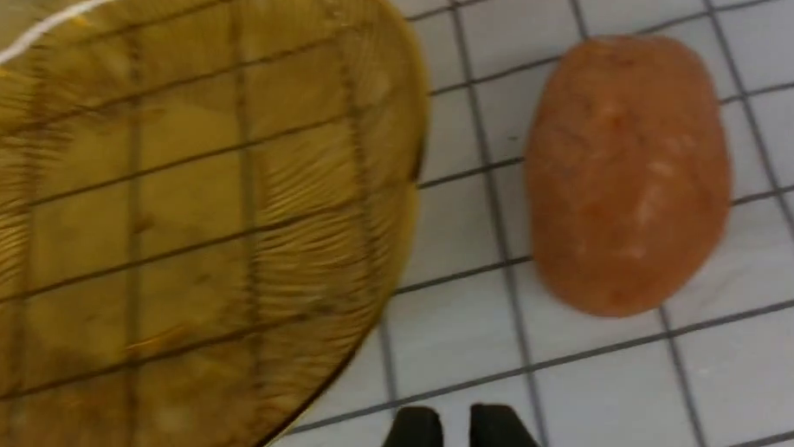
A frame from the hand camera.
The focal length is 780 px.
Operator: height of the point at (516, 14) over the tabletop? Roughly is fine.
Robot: 0cm
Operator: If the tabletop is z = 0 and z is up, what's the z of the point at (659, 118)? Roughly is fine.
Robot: 6cm
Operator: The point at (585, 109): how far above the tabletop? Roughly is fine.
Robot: 6cm
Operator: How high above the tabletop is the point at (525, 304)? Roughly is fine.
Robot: 0cm
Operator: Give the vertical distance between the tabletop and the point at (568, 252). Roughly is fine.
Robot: 4cm
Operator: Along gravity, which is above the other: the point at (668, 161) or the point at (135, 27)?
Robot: The point at (668, 161)
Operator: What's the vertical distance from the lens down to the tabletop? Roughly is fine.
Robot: 27cm
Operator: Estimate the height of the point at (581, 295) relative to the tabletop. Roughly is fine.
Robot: 4cm
